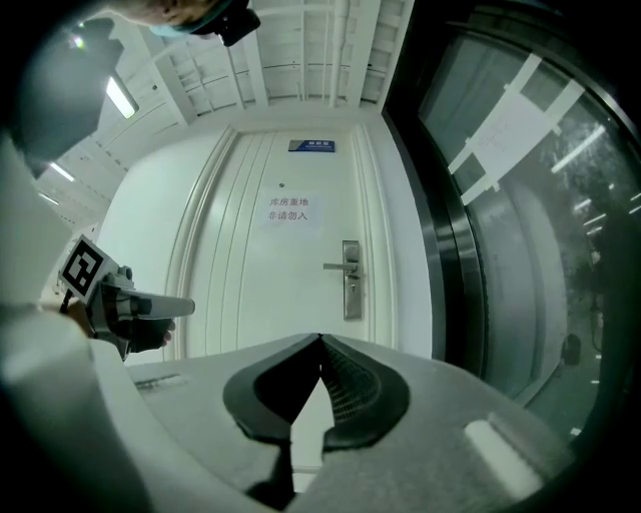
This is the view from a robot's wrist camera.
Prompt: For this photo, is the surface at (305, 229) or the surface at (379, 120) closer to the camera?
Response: surface at (305, 229)

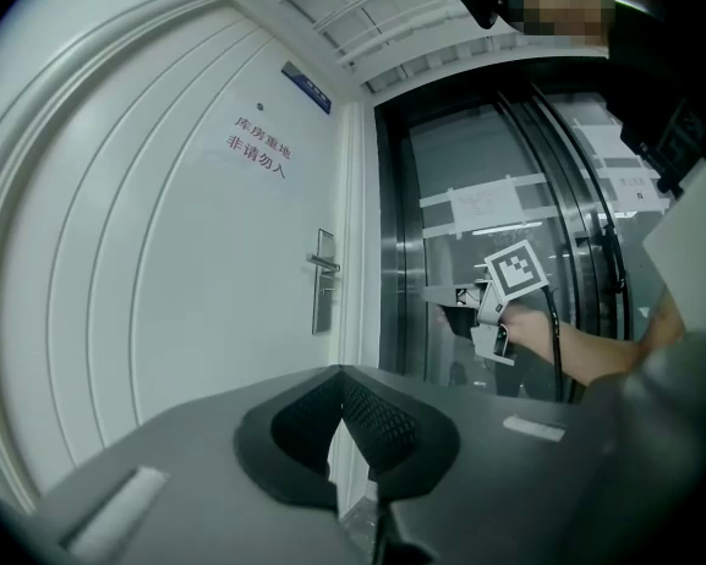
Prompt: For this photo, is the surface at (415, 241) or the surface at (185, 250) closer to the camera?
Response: surface at (185, 250)

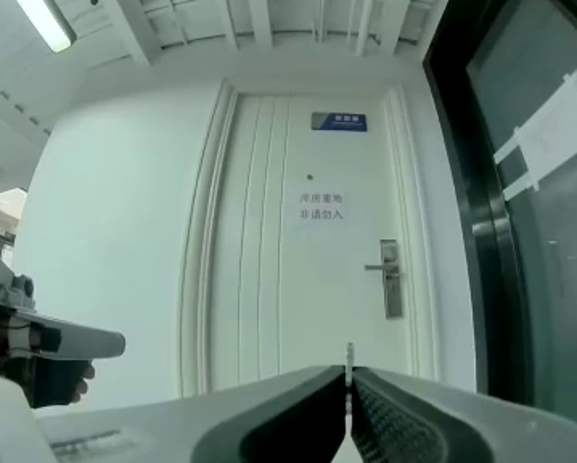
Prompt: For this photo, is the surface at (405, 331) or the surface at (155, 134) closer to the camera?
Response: surface at (405, 331)

